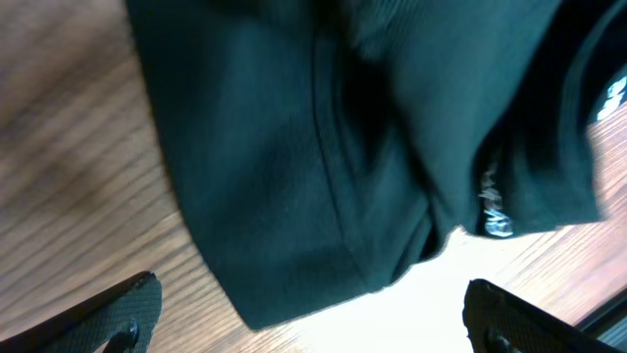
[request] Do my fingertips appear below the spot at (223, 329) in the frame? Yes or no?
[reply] no
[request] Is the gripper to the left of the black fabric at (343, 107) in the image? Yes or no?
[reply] yes
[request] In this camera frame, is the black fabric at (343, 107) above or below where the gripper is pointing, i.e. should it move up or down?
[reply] up
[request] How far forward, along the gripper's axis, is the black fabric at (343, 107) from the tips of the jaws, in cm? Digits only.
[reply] 5.1
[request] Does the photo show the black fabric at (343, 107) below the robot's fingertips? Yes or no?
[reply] no
